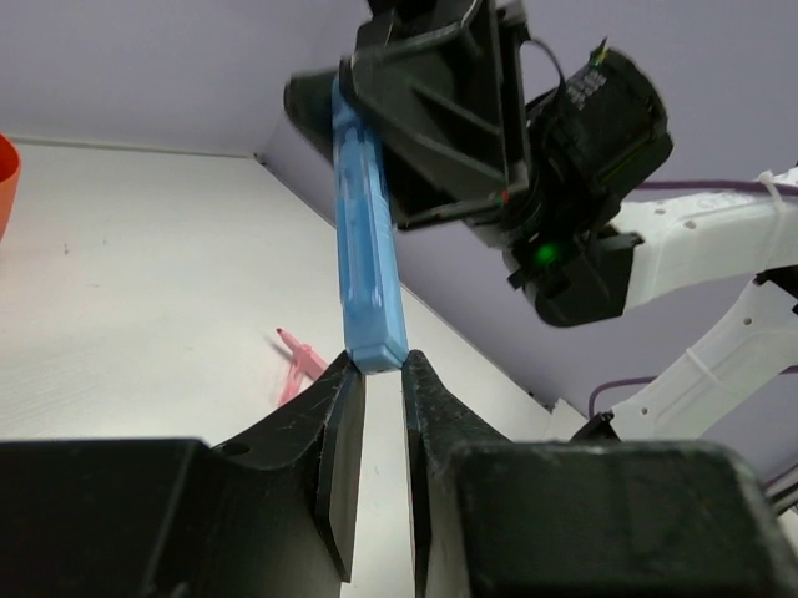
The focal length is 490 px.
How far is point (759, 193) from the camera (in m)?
0.336
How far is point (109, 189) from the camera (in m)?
0.587
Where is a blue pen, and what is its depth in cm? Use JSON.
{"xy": [375, 335], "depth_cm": 12.1}
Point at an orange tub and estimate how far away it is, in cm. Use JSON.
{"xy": [9, 156], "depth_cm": 39.9}
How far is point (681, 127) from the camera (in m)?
0.641
